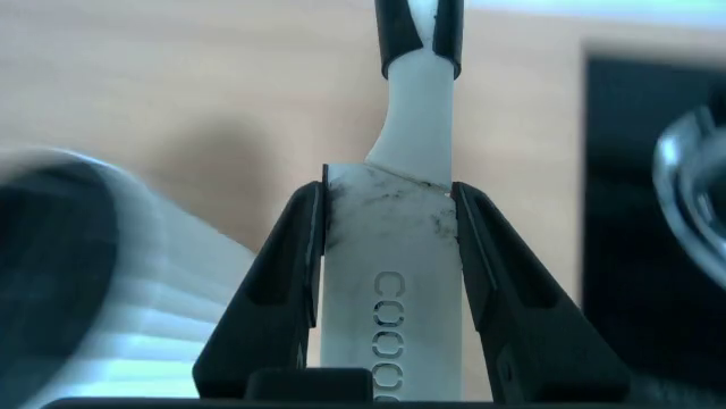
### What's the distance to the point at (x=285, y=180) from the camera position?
Approximately 455 millimeters.

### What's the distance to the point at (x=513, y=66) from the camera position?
Approximately 503 millimeters.

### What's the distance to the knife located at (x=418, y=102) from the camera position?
Approximately 130 millimeters.

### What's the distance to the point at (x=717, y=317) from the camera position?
Approximately 352 millimeters.

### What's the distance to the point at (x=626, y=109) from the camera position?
Approximately 455 millimeters.

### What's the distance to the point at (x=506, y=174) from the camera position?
Approximately 435 millimeters.

